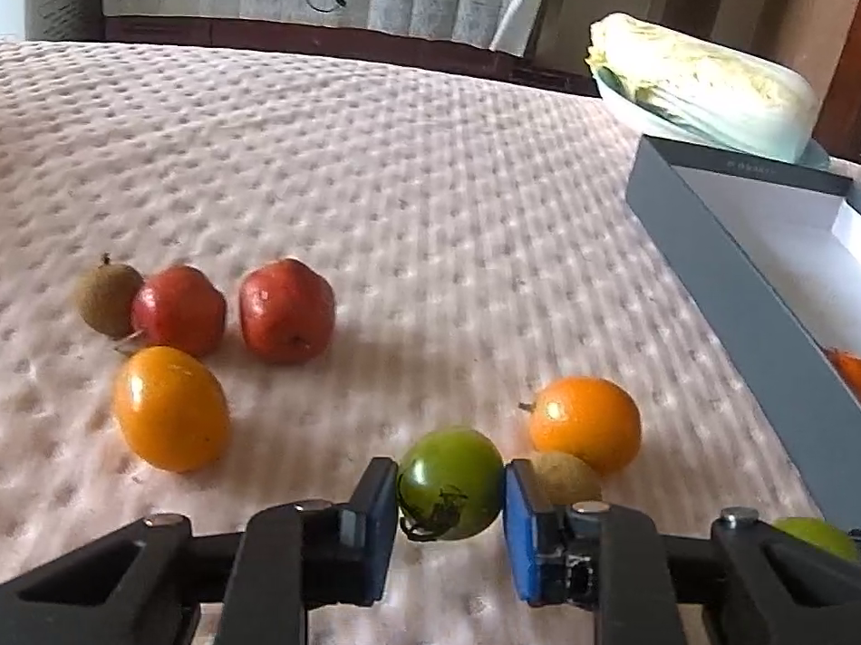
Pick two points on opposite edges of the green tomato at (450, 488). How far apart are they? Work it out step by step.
Actual size ~ 2.6 cm
Edges: (450, 428), (450, 540)
Size in the image = 540 - 428 = 112 px
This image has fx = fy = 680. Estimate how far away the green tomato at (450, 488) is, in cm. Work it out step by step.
Depth = focal length * actual size / size in the image = 680 * 2.6 / 112 = 15.8 cm
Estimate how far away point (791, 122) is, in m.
0.450
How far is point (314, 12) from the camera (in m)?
1.629
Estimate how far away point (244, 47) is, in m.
1.677
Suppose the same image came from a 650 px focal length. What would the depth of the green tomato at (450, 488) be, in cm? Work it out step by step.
Depth = focal length * actual size / size in the image = 650 * 2.6 / 112 = 15.1 cm
